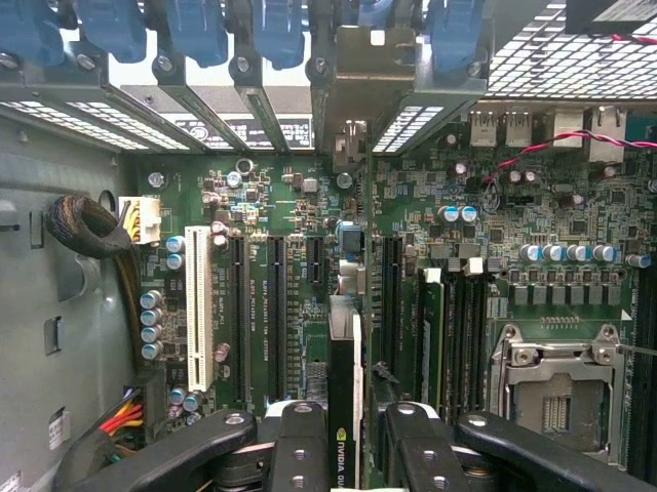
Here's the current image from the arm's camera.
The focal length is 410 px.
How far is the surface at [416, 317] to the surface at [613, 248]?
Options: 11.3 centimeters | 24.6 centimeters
11.3 centimeters
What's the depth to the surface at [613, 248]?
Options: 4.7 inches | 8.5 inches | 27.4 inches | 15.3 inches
8.5 inches
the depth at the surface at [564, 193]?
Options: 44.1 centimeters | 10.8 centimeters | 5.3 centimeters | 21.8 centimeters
21.8 centimeters
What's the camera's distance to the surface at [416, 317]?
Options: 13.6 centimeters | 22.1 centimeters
22.1 centimeters
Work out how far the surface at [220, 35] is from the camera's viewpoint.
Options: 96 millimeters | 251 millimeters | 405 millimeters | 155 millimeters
96 millimeters
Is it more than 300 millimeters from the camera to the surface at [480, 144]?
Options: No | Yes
No
